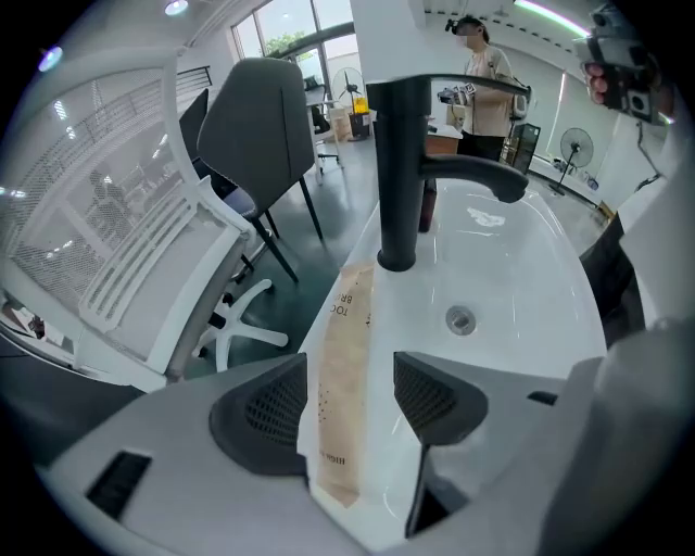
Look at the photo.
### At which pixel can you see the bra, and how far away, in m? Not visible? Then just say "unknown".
unknown

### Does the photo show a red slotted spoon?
No.

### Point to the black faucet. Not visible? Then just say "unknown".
column 397, row 162

